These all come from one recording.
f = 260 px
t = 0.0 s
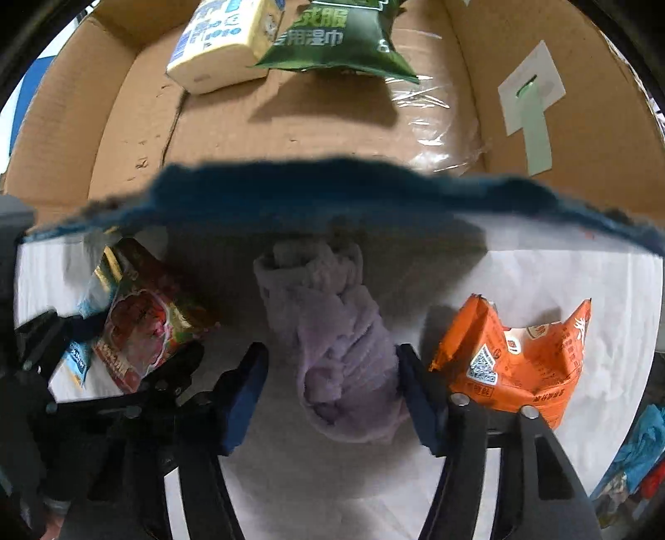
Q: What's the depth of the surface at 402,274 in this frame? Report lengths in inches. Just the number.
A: 4.9
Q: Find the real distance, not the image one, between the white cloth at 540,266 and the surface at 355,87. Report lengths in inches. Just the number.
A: 6.0
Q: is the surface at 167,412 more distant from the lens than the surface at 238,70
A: no
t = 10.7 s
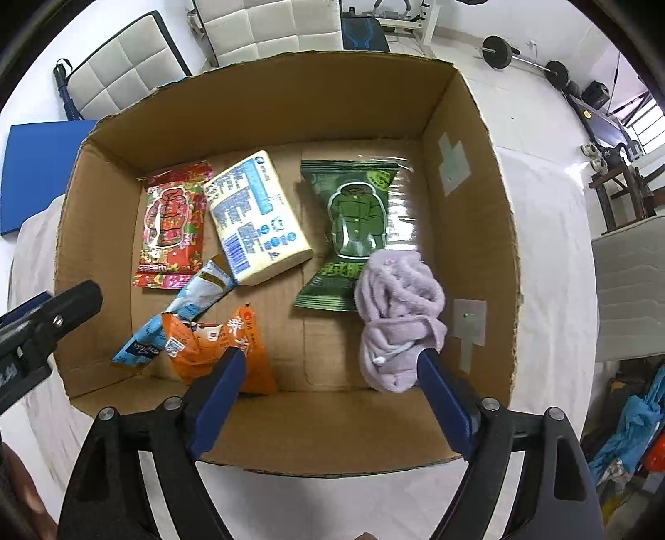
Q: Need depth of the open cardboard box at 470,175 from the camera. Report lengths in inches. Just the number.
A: 5.6
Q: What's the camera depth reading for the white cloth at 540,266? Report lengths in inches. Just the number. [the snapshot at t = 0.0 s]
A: 4.4
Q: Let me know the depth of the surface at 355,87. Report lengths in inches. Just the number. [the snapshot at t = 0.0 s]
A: 4.8
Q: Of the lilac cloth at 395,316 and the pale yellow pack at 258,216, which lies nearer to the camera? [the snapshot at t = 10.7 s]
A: lilac cloth
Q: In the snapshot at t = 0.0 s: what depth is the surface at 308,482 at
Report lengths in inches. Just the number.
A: 5.2
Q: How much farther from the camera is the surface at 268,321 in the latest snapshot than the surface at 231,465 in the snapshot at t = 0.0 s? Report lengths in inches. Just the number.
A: 2.9
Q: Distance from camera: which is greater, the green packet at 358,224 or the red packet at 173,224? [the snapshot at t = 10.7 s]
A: red packet
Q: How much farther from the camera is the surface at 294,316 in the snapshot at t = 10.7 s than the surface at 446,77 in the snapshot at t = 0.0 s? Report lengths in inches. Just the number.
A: 4.1
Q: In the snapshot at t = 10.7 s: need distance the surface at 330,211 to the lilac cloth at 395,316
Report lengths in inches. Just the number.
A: 3.3
